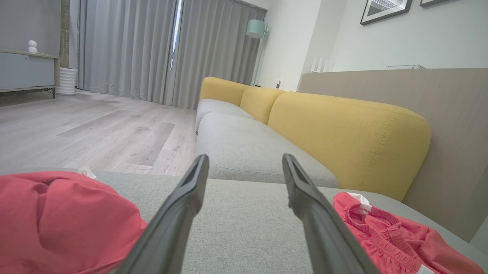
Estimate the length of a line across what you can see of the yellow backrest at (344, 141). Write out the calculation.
True size ≈ 110.1 cm
Endpoints: (267, 124), (423, 159)
Apparent size = sqrt((423 - 267)^2 + (159 - 124)^2) = 160 px
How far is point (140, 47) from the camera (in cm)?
308.9
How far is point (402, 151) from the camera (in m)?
0.723
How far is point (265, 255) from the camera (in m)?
0.258
